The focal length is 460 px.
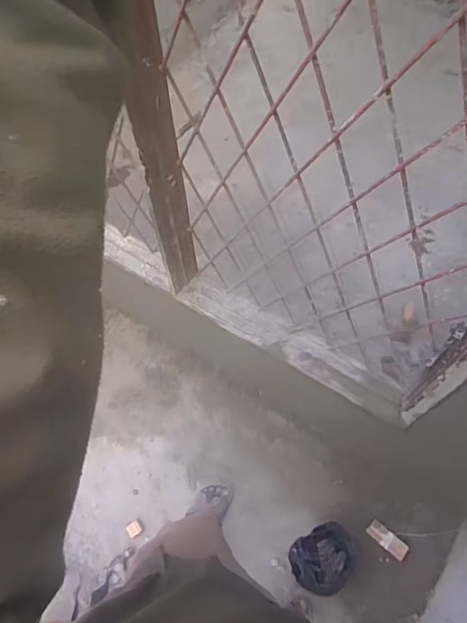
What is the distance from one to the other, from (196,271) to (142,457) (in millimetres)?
702

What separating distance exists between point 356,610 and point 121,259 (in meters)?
1.31

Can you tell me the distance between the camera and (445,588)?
1.27 metres

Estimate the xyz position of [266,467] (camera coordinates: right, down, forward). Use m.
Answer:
(0.116, 0.551, 1.602)

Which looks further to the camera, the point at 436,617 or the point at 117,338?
the point at 117,338

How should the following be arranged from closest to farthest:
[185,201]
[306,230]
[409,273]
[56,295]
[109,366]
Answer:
[56,295], [306,230], [185,201], [109,366], [409,273]

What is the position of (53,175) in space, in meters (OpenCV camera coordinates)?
(-0.040, -0.030, 0.102)

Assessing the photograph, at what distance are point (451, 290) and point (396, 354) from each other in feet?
1.19

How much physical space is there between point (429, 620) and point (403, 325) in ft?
3.22

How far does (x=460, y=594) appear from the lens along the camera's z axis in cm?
116.9

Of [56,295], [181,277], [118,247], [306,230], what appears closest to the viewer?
[56,295]

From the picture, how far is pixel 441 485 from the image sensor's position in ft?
4.69

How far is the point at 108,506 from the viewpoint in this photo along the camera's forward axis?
4.950ft

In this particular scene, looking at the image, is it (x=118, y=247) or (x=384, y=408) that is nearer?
(x=384, y=408)

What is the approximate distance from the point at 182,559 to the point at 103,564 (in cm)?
105.9

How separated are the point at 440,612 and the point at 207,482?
0.75m

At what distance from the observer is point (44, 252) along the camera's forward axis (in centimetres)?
10.3

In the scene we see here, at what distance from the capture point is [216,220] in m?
1.14

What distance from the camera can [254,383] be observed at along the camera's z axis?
172.2 centimetres

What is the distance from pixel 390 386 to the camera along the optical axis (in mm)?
1228

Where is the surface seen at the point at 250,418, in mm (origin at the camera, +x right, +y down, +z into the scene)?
(60, 387, 1642)

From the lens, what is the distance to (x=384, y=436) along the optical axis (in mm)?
1546

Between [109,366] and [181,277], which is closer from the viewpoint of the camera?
[181,277]
